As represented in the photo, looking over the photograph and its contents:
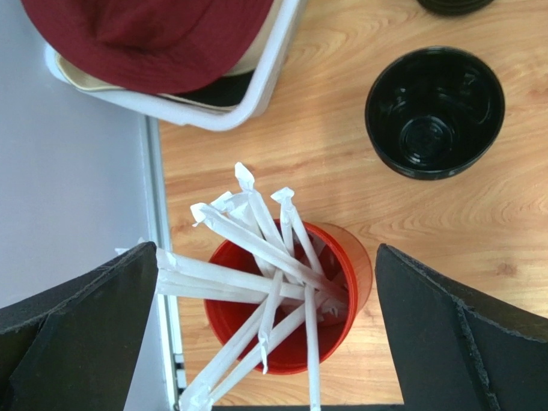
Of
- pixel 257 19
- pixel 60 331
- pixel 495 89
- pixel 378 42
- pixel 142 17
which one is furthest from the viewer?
pixel 378 42

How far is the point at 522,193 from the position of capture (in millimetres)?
355

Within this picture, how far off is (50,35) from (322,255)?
1.005 ft

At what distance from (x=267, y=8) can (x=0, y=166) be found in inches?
10.93

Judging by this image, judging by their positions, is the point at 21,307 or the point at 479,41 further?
the point at 479,41

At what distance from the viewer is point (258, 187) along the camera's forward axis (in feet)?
1.44

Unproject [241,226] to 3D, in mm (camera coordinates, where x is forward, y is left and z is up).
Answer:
(243, 20, -13)

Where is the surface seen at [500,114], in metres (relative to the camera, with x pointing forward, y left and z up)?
(0.252, -0.146, 0.059)

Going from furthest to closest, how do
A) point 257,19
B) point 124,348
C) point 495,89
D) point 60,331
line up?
point 257,19 → point 495,89 → point 124,348 → point 60,331

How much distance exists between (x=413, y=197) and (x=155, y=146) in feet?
1.04

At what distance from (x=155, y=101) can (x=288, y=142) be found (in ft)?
0.48

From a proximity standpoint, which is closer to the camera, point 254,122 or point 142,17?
point 142,17

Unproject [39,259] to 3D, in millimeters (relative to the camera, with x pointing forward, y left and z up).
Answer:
(371, 226, -53)

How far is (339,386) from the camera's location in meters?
0.40

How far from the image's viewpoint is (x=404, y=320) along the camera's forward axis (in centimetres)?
11.7

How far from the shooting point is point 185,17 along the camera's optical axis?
31.5 centimetres

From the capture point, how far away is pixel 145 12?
30.5 centimetres

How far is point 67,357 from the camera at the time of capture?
0.08 metres

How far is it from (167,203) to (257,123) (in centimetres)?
14.7

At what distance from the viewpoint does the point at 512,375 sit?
66mm

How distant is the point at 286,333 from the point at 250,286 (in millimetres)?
44

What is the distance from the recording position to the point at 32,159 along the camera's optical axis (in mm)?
381

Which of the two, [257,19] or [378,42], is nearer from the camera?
[257,19]
